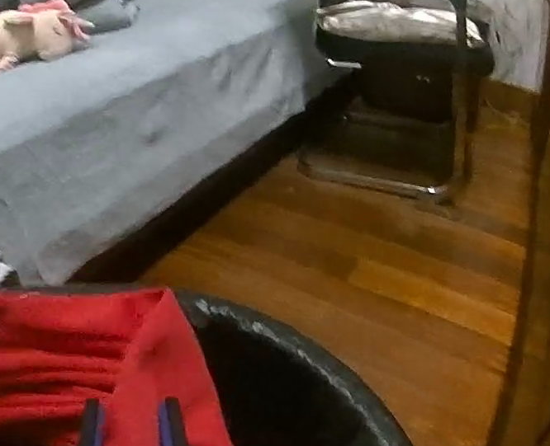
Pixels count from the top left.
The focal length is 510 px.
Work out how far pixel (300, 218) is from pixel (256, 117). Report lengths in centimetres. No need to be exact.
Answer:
Roughly 29 centimetres.
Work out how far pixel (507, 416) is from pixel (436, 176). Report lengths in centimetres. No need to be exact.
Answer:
Roughly 86 centimetres.
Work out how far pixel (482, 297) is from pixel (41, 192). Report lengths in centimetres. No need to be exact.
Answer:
Roughly 96 centimetres.
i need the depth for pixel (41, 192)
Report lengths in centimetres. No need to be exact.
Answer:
Around 80 centimetres.
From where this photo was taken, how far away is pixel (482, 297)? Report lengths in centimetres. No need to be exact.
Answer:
It's about 111 centimetres away.
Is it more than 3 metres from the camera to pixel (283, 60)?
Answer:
No.
